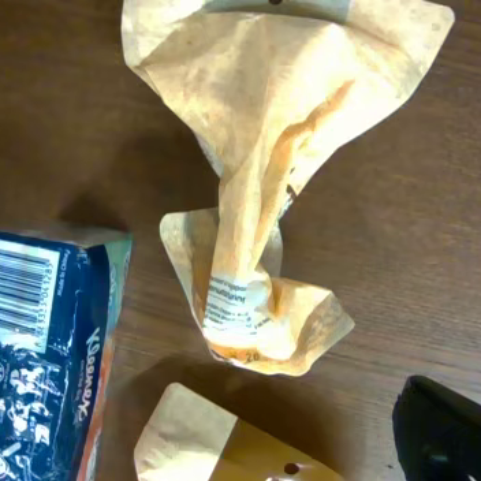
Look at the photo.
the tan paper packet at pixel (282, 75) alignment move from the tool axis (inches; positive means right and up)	+1.7, +2.2
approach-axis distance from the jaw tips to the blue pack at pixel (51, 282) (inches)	3.6
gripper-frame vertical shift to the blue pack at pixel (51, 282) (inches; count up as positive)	-1.0
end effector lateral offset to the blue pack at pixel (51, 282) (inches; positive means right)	-2.2
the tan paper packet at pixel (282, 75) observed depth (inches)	7.4
